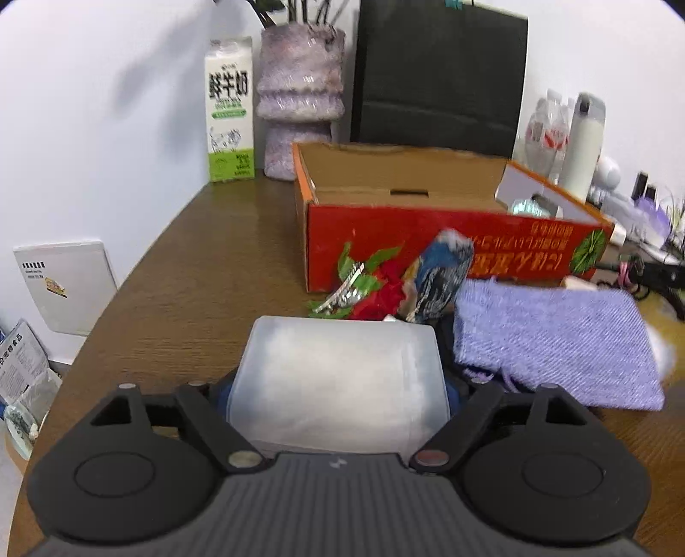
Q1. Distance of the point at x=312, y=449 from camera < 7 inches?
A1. yes

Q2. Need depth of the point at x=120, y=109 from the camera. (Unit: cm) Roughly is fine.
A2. about 45 centimetres

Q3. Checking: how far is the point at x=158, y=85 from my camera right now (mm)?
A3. about 438 millimetres

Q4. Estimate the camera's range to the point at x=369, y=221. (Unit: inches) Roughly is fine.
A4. about 8 inches

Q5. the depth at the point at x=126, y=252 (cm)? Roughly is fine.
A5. about 64 centimetres

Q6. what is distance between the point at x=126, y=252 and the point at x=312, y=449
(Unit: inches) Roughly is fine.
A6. about 29 inches

